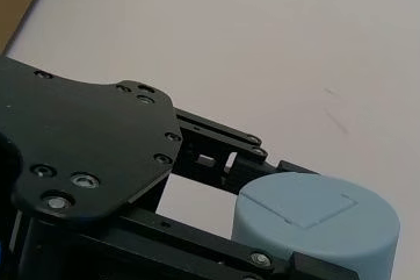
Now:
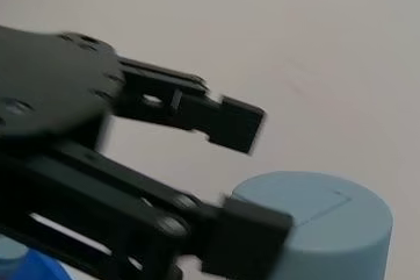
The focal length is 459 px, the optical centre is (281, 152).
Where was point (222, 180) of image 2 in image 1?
hidden
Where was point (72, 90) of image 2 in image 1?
[136, 152]
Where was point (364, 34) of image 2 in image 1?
[406, 66]
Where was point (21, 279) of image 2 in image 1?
out of view
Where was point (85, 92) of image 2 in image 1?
[148, 154]
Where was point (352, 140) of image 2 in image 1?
[388, 173]
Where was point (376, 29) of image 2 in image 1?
[418, 62]
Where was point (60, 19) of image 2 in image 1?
[102, 35]
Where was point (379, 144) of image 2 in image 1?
[417, 180]
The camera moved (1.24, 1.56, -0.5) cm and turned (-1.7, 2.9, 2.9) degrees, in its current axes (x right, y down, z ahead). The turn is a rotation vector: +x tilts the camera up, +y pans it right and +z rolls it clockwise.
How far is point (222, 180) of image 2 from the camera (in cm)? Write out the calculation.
Same point in image 1: hidden, so can't triangulate
Estimated depth ≈ 53.6 cm
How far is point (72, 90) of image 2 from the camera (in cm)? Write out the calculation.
Same point in image 1: (136, 152)
Lens distortion: small
Without the rotation = (136, 152) rotated by (1.7, -2.9, -2.9) degrees = (110, 146)
Disparity in y = 146 − 90 = 56 px
Pixels from centre = 146 − 152 = -6 px
Depth = (focal length × move down − pixels from centre × move ahead) / disparity = (459 × 1.56 − (-6) × (-0.5)) / 56 = (716.04 − 3) / 56 = 713.04 / 56 = 12.7 cm
